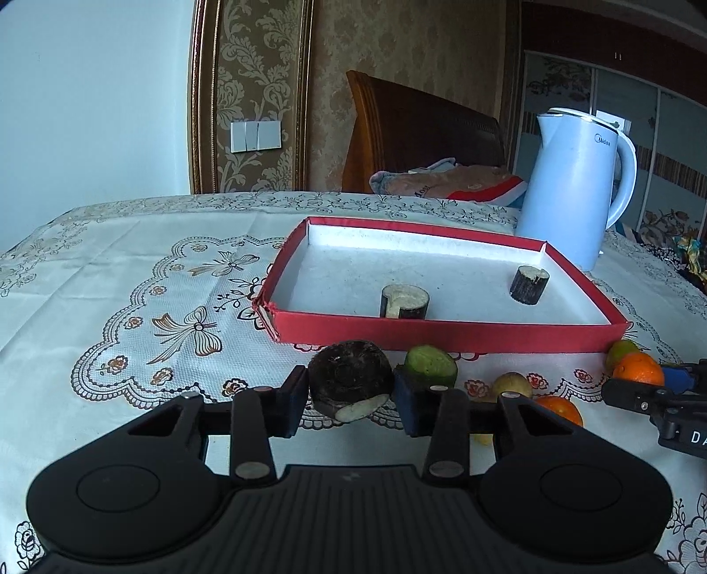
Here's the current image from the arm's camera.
Looking at this photo, what's the depth of the green chunk at x=431, y=367? (in millimetres)

184 mm

Which of the two, the tabletop at x=111, y=274 or the box at x=442, y=336, is further from the camera?

the tabletop

Depth reading at the spot at x=411, y=407? (in millimetres)

108 mm

